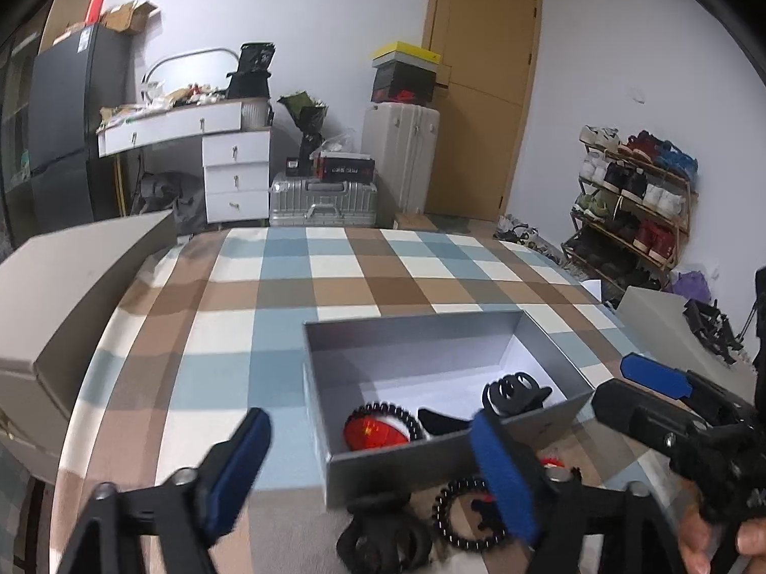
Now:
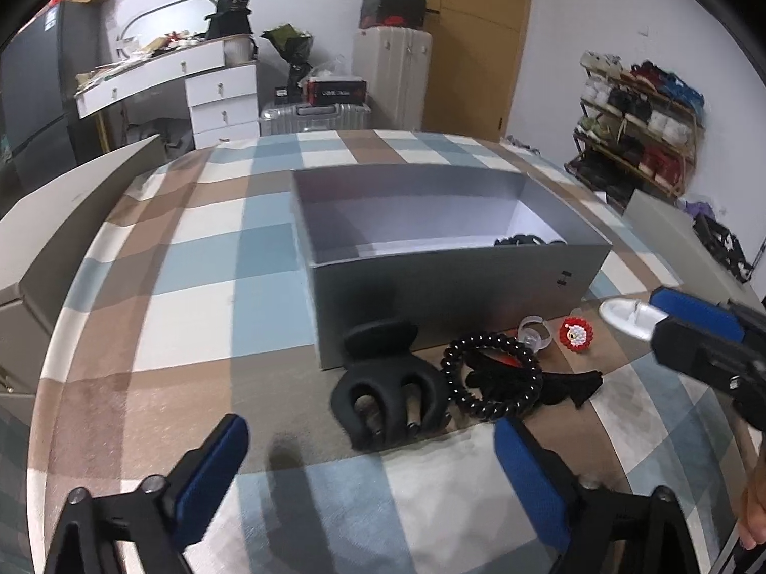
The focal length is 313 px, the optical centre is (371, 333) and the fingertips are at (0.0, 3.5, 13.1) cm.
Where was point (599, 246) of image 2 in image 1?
[581, 397]
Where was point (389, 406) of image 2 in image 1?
[384, 553]
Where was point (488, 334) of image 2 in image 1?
[474, 478]
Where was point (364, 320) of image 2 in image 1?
[365, 493]
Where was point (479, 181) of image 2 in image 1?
[476, 323]
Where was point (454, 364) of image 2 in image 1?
[442, 509]
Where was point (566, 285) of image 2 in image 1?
[547, 431]
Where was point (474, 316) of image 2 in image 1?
[461, 466]
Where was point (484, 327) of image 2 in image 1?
[471, 473]
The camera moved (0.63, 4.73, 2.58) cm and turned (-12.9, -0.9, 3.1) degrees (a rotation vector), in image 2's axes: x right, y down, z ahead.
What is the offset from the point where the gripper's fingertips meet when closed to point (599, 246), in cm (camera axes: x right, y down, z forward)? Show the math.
Match in image 1: (581, 397)
Lens distortion: too large to triangulate
Estimated depth ≈ 14.1 cm
Right of the camera ≈ 13.3 cm
Down from the camera ≈ -5.1 cm
From the fingertips = (right, down, depth) - fingertips = (13.3, -5.1, 14.1) - (0.0, 3.5, 13.1) = (13.3, -8.6, 1.0) cm
Would closing now pinch that exact spot? no
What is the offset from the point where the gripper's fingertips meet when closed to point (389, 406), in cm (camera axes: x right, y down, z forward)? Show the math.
Match in image 1: (384, 553)
Lens distortion: too large to triangulate
Estimated depth ≈ 11.2 cm
Right of the camera = (x - centre x) × depth / focal length = (389 - 371) × 11.2 / 313 = 0.6 cm
Down from the camera = (y - centre y) × depth / focal length = (406 - 333) × 11.2 / 313 = 2.6 cm
From the fingertips = (right, down, depth) - fingertips = (0.6, 2.6, 11.2) - (0.0, 3.5, 13.1) = (0.6, -0.9, -1.9) cm
Would closing now pinch that exact spot? maybe
